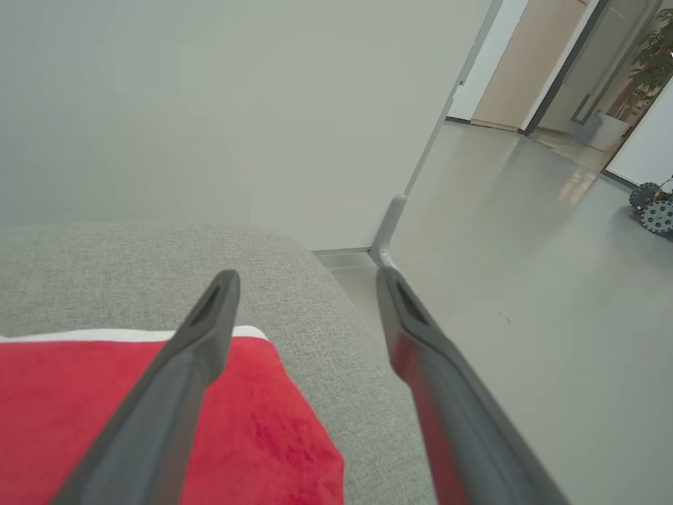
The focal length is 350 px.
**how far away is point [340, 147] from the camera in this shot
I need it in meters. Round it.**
Its depth is about 0.69 meters.

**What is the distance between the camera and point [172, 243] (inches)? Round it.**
I'd say 11 inches.

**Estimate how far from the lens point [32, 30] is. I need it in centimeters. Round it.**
Looks like 36 centimeters.

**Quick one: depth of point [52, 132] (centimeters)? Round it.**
The depth is 44 centimeters.

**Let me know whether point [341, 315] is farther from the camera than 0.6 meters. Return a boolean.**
false

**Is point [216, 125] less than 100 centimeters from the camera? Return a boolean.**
true

